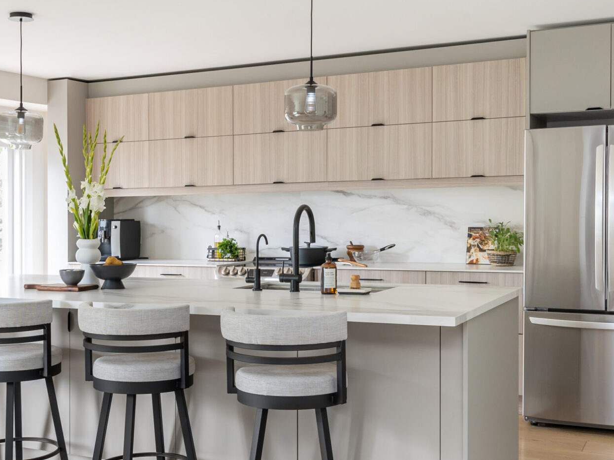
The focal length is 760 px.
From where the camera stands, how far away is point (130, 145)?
6226mm

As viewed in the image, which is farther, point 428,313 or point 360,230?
point 360,230

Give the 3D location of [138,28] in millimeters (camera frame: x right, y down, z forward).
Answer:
(-1034, -1238, 4686)

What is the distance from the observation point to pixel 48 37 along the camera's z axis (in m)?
4.84

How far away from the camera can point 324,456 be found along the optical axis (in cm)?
270

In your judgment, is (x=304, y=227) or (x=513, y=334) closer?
(x=513, y=334)

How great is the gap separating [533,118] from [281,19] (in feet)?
5.73

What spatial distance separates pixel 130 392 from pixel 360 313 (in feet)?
3.07

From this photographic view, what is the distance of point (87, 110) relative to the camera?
21.0ft

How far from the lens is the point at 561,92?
15.9ft

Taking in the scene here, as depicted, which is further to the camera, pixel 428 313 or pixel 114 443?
pixel 114 443

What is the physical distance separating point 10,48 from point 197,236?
2134 mm

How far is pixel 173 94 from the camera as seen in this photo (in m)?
6.05

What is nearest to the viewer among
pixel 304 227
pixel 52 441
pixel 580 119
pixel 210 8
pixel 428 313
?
pixel 428 313

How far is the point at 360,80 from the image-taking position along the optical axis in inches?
215

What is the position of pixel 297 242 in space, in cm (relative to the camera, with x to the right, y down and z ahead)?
(-5, 6, 355)

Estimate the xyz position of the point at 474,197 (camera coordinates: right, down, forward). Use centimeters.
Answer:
(120, -24, 562)

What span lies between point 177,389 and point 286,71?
3.37m

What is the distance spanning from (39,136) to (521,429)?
3.26m

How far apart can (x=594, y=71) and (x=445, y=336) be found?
2560 mm

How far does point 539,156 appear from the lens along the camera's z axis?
15.2ft

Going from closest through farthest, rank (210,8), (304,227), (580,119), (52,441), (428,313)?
(428,313), (52,441), (210,8), (580,119), (304,227)

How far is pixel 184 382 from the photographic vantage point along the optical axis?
295 cm
